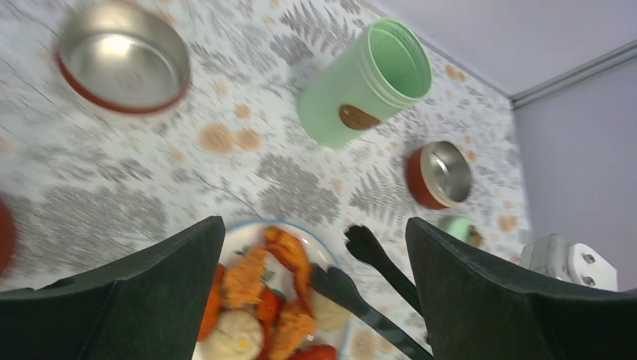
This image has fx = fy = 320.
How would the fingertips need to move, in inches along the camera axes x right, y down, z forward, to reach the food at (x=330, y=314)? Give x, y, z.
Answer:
(0.6, 5.0, 8.3)
